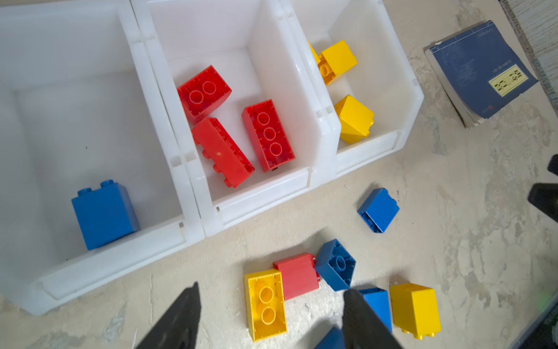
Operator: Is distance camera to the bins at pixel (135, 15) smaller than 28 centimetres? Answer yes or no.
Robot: Yes.
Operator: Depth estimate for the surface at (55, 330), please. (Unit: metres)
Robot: Roughly 0.199 metres.
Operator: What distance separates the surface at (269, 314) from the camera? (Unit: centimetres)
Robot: Somewhere near 23.5 centimetres.
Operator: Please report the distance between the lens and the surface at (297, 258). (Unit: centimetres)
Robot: Somewhere near 25.6 centimetres.
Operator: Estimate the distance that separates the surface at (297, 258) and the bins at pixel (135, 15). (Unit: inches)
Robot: It comes to 9.4 inches.
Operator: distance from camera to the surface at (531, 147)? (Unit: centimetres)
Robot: Roughly 43.3 centimetres.
